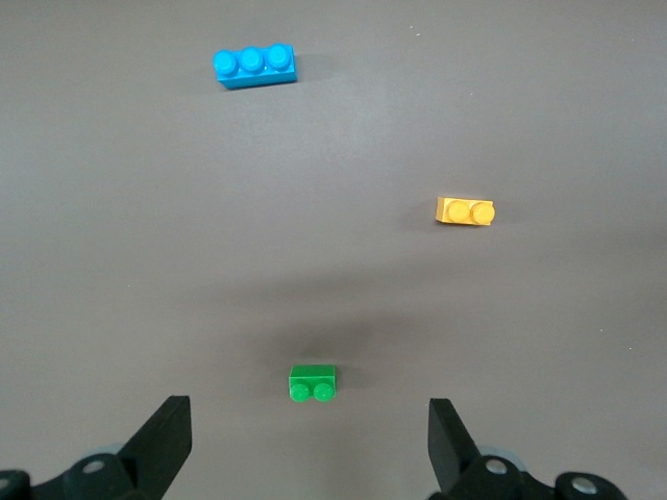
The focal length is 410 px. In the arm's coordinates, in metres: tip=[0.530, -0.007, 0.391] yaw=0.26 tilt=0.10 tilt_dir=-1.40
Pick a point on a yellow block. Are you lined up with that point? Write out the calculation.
Yellow block: at (454, 210)
Going straight down, the gripper lands at: (331, 244)
Offset right in the picture: about 0.155 m
Offset up in the picture: about 0.046 m
Picture right, in the arm's axes = (cos(yaw), sin(yaw)) = (cos(0.26), sin(0.26)) = (0.966, 0.257)
Picture up, in the arm's axes = (-sin(yaw), cos(yaw)) = (-0.257, 0.966)
Move = offset right * picture right + offset up * picture up = 0.155 * (0.966, 0.257) + 0.046 * (-0.257, 0.966) = (0.138, 0.084) m
Goal = tip + move = (0.530, -0.007) + (0.138, 0.084) = (0.668, 0.077) m
Length of the move = sqrt(0.138^2 + 0.084^2) = 0.162 m
Lined up (within 0.02 m)? 0.162 >= 0.02, so no
